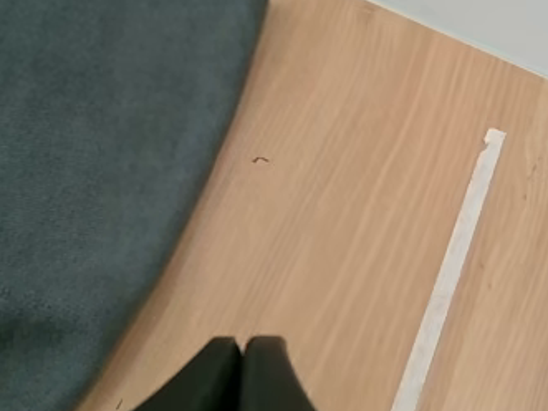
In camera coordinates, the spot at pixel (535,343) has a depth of 354 mm.
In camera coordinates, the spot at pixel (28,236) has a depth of 351 mm.
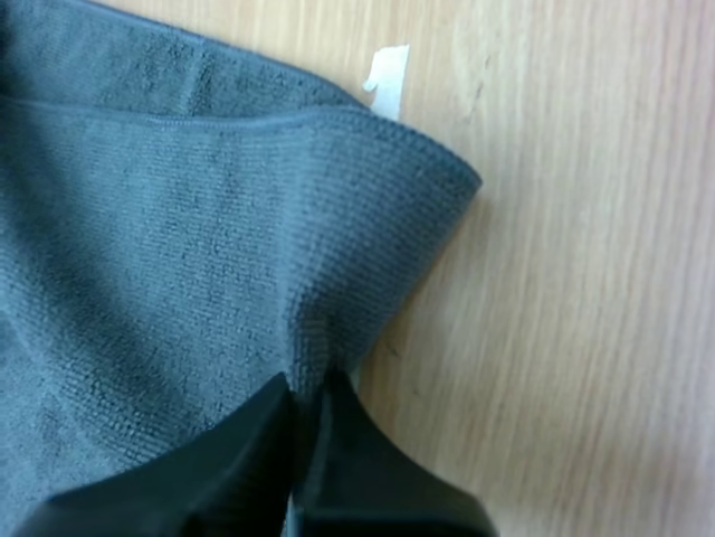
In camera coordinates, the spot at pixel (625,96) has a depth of 106 mm.
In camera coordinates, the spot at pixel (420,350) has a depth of 124 mm.
